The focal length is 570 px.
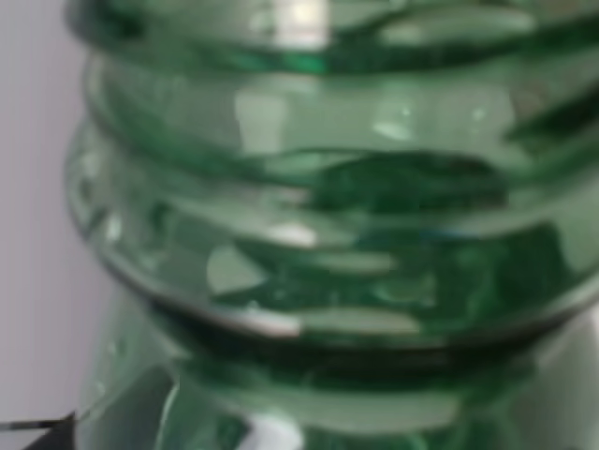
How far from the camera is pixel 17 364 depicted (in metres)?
0.34

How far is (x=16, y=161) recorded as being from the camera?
0.28 metres

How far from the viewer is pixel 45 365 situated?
0.35 m

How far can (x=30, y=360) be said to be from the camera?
0.35 metres

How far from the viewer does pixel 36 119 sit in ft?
0.91
